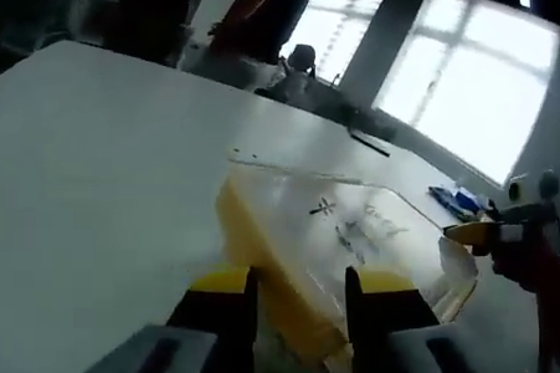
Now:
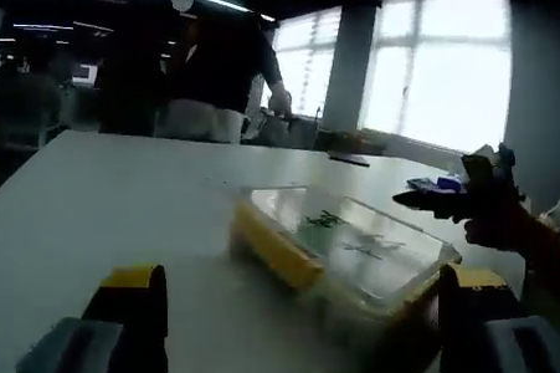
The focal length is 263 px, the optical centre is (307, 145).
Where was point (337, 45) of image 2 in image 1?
[373, 19]
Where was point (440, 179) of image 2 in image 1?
[458, 194]
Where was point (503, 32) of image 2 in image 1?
[546, 66]
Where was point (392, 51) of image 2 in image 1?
[430, 43]
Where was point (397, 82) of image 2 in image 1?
[426, 74]
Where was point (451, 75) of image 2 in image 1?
[482, 86]
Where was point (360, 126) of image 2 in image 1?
[375, 105]
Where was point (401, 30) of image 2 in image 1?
[444, 25]
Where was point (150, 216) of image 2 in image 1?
[140, 196]
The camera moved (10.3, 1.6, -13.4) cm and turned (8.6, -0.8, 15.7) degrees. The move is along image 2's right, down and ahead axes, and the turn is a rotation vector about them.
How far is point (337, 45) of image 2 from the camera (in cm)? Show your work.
Same point in image 1: (373, 19)
Lens distortion: too large to triangulate
Depth by eye ≈ 357.3 cm
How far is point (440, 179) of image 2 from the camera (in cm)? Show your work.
Same point in image 1: (458, 194)
Lens distortion: too large to triangulate
Depth by eye ≈ 102.4 cm
